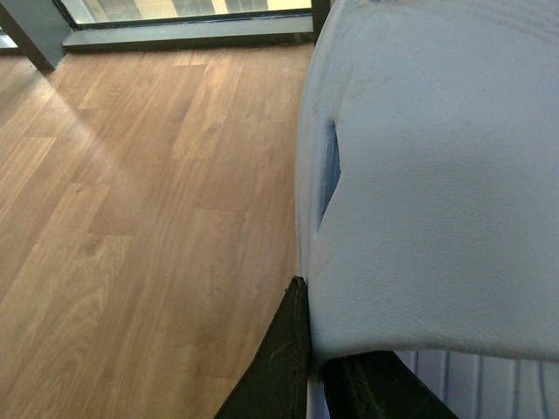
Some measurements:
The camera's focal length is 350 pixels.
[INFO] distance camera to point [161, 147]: 32.6 inches
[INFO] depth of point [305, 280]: 3.4 inches
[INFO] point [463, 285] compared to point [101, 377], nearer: point [463, 285]
